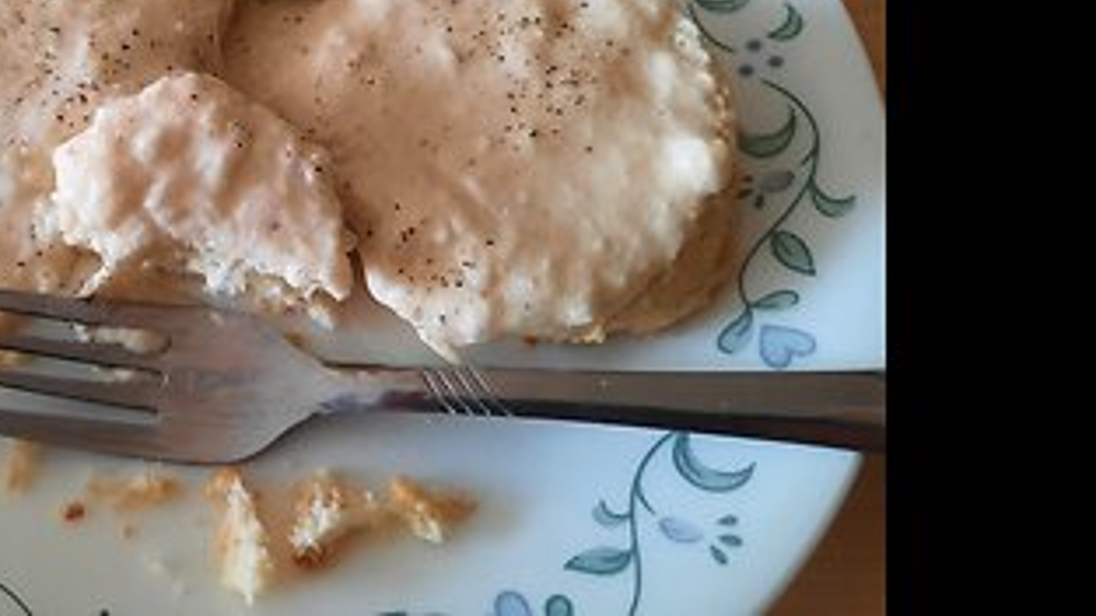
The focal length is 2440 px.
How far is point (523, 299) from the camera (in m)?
0.39
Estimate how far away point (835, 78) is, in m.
0.43
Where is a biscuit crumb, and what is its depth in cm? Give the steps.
Pixel: (239, 537)
Endpoints: (225, 470), (253, 603)
Apparent span = sqrt((253 - 225)^2 + (603 - 470)^2) = 136 px
Physical span ≈ 2.1 cm
Distance from the camera = focal length * physical span / apparent span = 2440 * 2.1 / 136 = 37.7 cm
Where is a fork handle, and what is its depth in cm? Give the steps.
Pixel: (639, 397)
Endpoints: (323, 404), (884, 411)
Apparent span = sqrt((884 - 323)^2 + (411 - 404)^2) = 561 px
Physical span ≈ 8.9 cm
Distance from the camera = focal length * physical span / apparent span = 2440 * 8.9 / 561 = 38.7 cm
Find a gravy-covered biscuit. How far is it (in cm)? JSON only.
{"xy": [1, 47], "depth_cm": 41.2}
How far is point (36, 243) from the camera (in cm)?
40.4
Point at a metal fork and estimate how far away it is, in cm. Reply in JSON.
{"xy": [285, 383], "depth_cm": 39.5}
